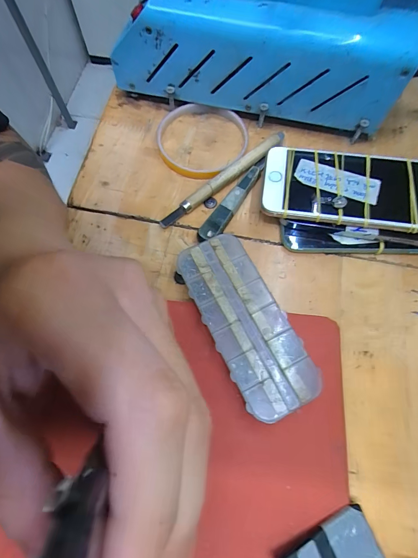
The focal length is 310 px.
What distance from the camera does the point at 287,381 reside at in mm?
190

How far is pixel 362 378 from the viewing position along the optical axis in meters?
0.21

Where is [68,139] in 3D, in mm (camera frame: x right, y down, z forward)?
(-625, -618, 1365)

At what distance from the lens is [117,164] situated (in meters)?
0.27

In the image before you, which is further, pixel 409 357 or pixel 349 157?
pixel 349 157

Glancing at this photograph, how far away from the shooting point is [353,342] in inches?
8.57

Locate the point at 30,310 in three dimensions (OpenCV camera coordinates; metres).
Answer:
(-0.043, 0.008, 0.075)

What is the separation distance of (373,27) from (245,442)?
27.8 cm

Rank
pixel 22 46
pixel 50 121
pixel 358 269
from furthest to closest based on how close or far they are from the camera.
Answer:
pixel 50 121
pixel 22 46
pixel 358 269

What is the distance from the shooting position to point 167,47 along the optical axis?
0.24m

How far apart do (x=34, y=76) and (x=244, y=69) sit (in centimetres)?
133.4

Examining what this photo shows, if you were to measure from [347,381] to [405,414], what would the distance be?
0.137 feet

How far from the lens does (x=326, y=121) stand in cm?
26.9

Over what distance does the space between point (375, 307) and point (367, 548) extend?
0.14m

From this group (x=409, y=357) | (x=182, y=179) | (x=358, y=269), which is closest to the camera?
(x=409, y=357)

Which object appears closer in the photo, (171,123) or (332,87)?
(332,87)

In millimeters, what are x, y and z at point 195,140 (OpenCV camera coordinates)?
(-13, -127, 283)

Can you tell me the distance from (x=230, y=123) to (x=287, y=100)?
5.4 centimetres

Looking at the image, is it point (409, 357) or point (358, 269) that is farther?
point (358, 269)

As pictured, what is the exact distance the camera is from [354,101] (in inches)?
9.78

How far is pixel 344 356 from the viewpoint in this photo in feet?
0.70

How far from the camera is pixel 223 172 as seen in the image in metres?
0.25

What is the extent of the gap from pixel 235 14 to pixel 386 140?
0.570 ft
